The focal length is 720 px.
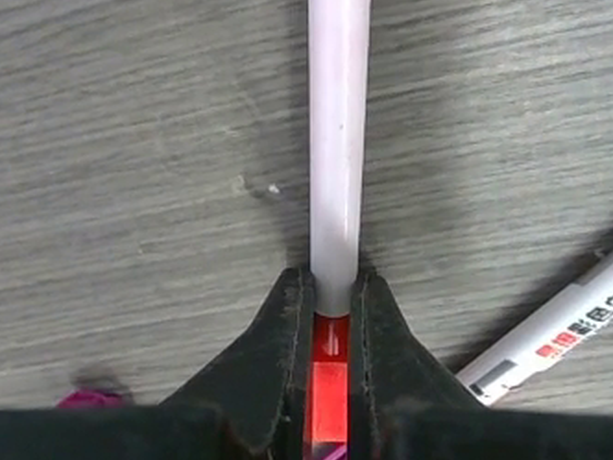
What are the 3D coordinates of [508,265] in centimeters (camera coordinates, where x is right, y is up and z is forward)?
(4.1, -0.7, 14.5)

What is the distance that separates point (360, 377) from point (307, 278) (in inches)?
1.93

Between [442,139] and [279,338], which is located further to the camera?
[442,139]

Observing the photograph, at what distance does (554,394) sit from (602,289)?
0.037 metres

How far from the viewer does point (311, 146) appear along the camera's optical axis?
0.410ft

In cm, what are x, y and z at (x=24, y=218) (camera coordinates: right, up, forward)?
(-5.8, 0.2, 15.1)

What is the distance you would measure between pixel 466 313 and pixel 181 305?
61mm

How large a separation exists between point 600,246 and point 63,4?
0.110 metres

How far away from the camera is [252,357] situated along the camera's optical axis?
9.8 centimetres

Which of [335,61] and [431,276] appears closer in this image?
[335,61]

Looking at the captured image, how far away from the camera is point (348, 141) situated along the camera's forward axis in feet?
0.396

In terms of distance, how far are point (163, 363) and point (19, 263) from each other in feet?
0.127

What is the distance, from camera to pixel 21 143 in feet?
0.464

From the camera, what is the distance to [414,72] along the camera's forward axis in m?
0.126

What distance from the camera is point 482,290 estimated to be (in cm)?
14.9

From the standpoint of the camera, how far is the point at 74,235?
15.2 cm

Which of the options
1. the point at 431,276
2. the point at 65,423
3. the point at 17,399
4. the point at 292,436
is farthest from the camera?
the point at 17,399

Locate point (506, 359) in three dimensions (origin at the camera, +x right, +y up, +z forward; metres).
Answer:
(0.041, -0.027, 0.149)

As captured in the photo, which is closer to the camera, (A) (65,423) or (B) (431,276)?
(A) (65,423)

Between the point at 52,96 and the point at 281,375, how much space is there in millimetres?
76

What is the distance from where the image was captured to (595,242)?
0.459ft

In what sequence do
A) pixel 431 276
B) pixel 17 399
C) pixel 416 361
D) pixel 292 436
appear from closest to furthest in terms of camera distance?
pixel 292 436 → pixel 416 361 → pixel 431 276 → pixel 17 399

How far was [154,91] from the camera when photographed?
0.133 meters
